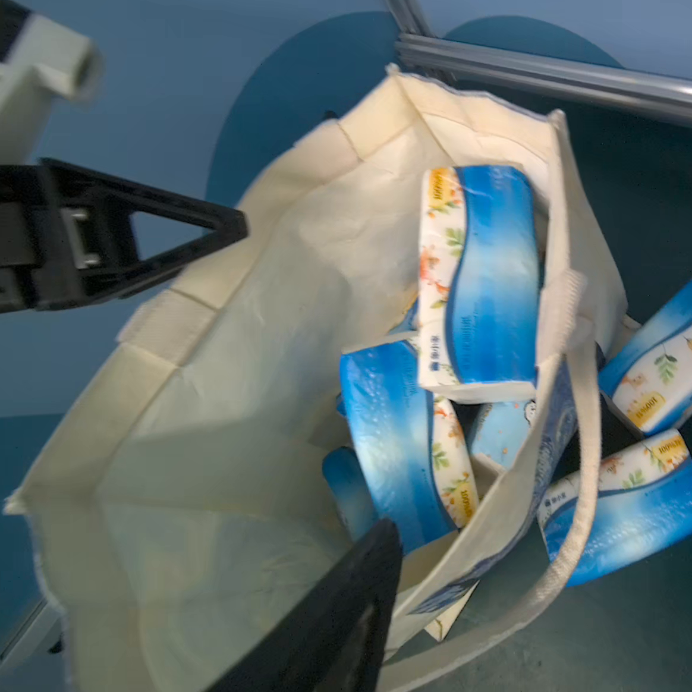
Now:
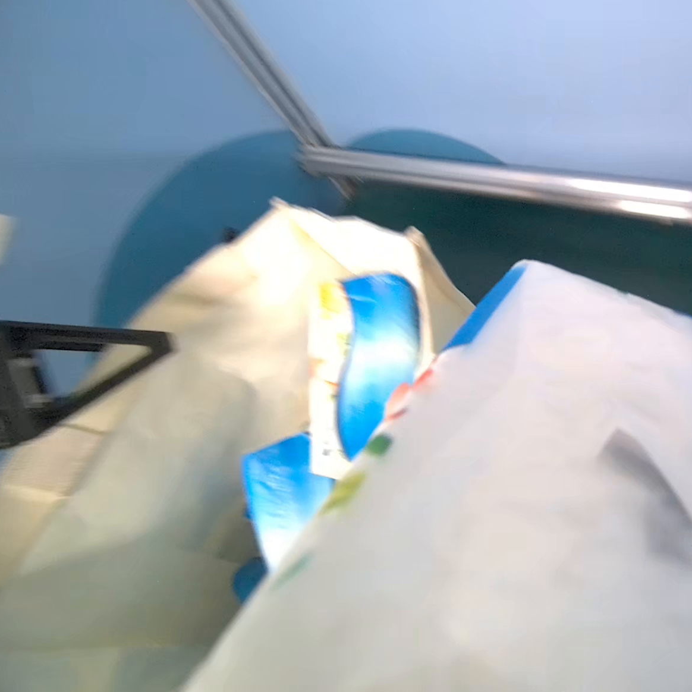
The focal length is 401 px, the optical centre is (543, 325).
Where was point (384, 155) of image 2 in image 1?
[487, 50]
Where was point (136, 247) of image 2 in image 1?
[241, 124]
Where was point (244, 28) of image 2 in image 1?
out of view
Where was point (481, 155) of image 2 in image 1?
[591, 52]
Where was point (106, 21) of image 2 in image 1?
out of view
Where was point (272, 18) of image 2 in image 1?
out of view
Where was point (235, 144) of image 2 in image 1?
[337, 23]
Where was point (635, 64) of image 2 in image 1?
out of view
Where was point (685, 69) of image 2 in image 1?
out of view
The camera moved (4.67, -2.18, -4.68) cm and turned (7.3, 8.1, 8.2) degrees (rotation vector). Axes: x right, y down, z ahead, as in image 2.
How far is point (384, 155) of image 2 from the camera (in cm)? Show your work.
In image 1: (487, 50)
Lens distortion: small, but non-square pixels can throw off triangulation
Depth ≈ 68.5 cm
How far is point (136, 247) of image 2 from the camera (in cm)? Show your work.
In image 1: (241, 124)
Lens distortion: small, but non-square pixels can throw off triangulation
Depth ≈ 52.2 cm
